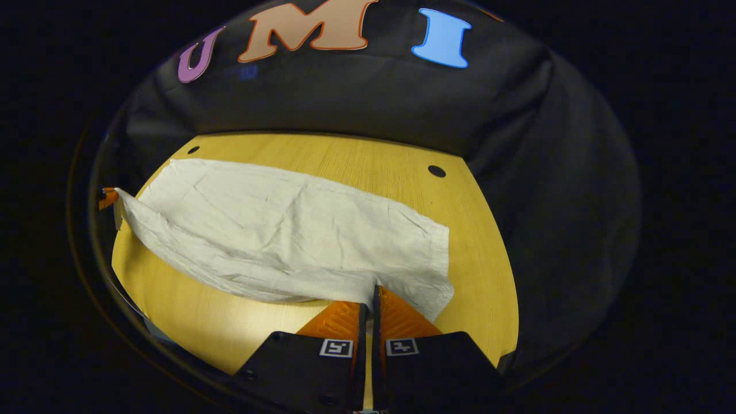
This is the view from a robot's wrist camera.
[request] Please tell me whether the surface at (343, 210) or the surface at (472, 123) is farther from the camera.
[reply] surface at (472, 123)
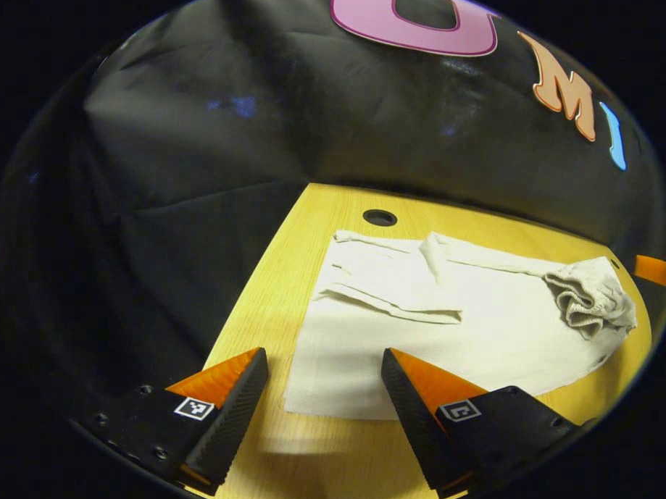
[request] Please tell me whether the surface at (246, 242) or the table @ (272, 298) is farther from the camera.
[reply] surface at (246, 242)
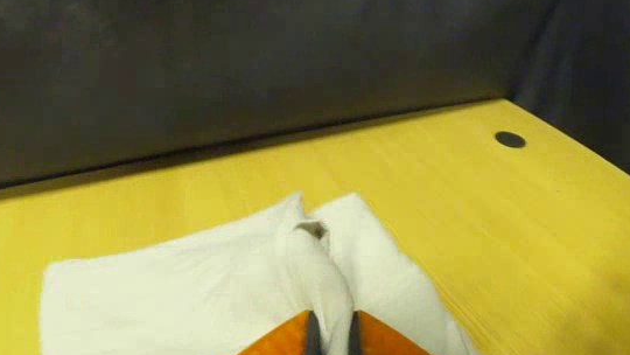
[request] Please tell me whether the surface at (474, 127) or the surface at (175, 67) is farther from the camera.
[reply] surface at (474, 127)
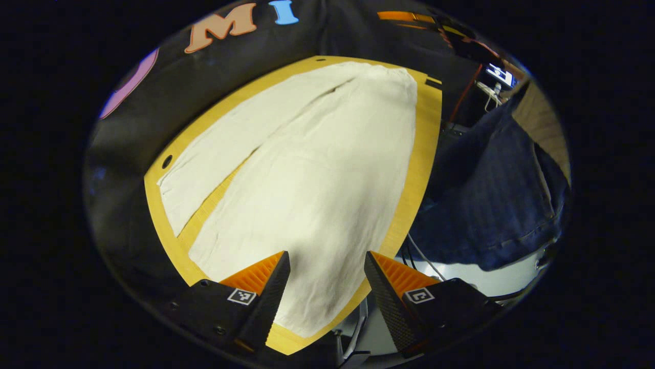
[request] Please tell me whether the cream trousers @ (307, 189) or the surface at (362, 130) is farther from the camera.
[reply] surface at (362, 130)
